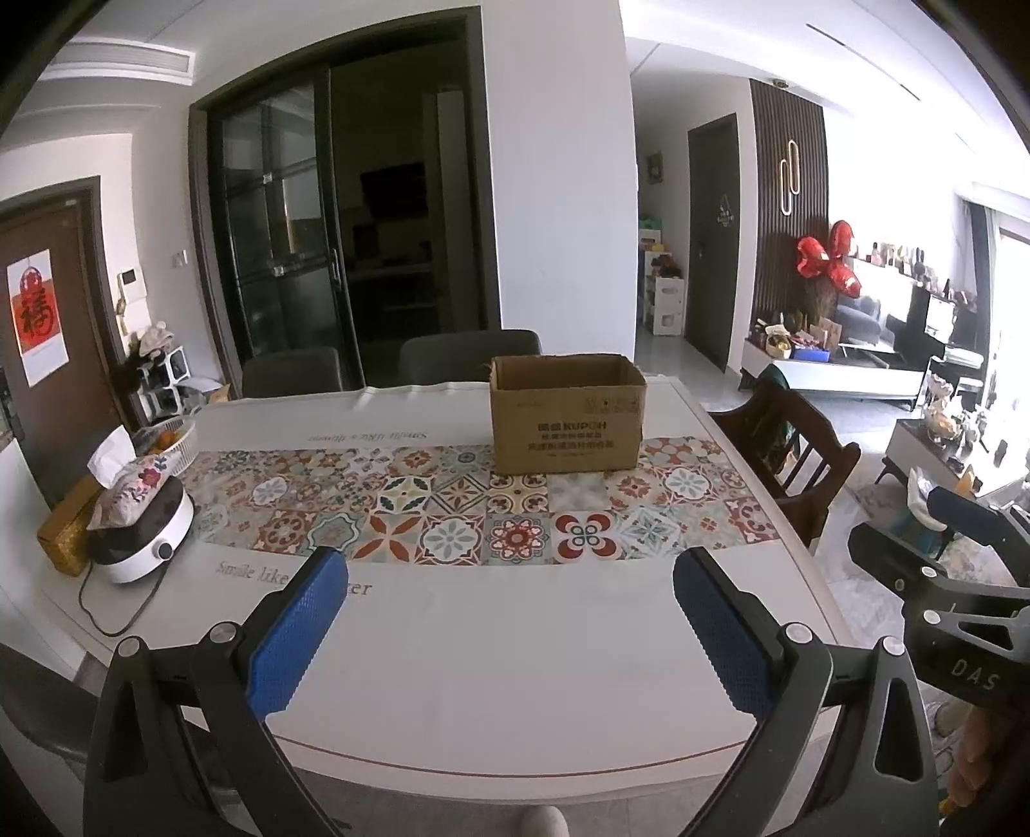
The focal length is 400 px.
Tell me if the cardboard box seen at (563,414) would slide into a 300 mm opening without touching the sides.
yes
What's the depth to the cardboard box seen at (563,414)? Use mm. Roughly is fine.
573 mm
